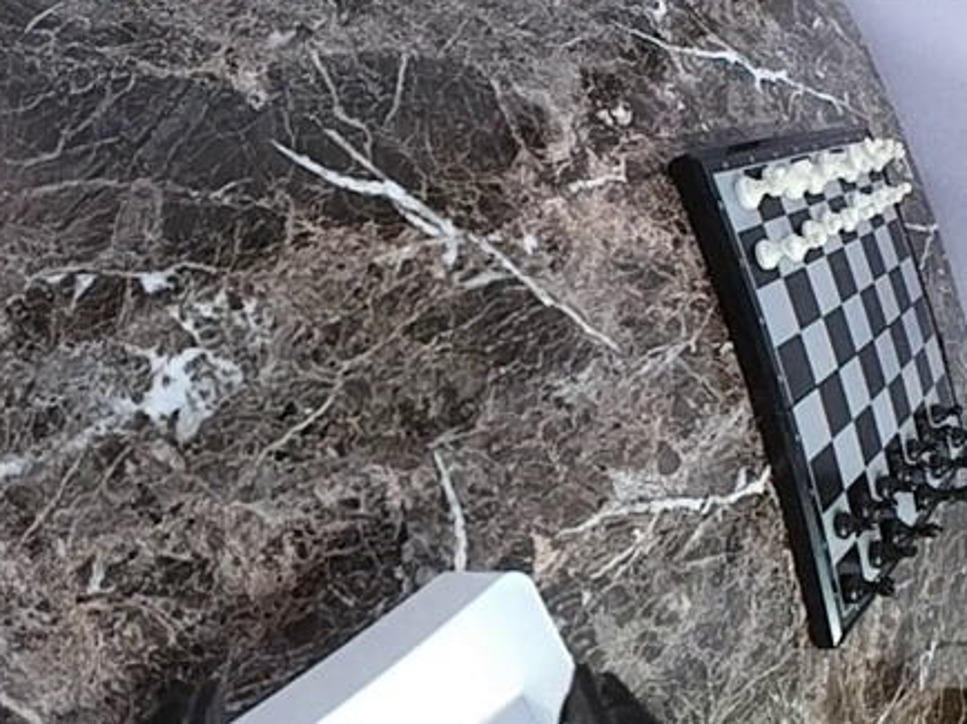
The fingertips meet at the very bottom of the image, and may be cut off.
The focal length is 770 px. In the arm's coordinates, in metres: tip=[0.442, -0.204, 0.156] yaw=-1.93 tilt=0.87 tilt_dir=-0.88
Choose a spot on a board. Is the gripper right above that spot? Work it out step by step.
Board: pixel (836, 341)
Spot straight below the gripper: (161, 619)
Offset right in the picture ~ 0.371 m
Offset up in the picture ~ 0.122 m
Picture right, in the arm's axes = (cos(yaw), sin(yaw)) = (cos(-1.93), sin(-1.93)) = (-0.352, -0.936)
Picture up, in the arm's axes = (-sin(yaw), cos(yaw)) = (0.936, -0.352)
Move = offset right * picture right + offset up * picture up = 0.371 * (-0.352, -0.936) + 0.122 * (0.936, -0.352) = (-0.016, -0.390) m
New position = tip + move = (0.442, -0.204) + (-0.016, -0.390) = (0.426, -0.594) m
Length of the move = sqrt((-0.016)**2 + (-0.390)**2) = 0.390 m
Lined up (within 0.02 m)? 0.390 >= 0.02, so no
